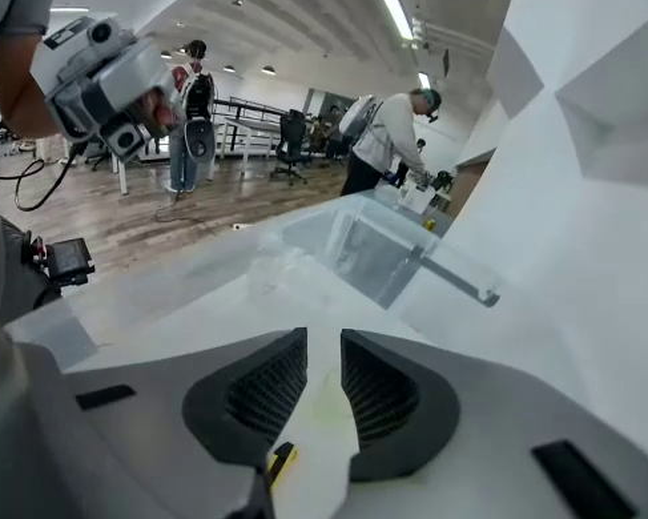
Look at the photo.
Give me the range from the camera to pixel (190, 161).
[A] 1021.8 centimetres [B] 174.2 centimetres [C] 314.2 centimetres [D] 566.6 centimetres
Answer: B
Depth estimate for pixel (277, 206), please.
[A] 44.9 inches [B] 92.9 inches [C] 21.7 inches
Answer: B
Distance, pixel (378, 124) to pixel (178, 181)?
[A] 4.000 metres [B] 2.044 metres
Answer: B
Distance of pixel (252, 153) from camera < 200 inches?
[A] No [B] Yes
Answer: B
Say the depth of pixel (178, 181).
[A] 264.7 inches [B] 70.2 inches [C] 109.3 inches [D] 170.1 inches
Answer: B
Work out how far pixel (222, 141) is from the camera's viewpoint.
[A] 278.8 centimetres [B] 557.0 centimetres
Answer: A
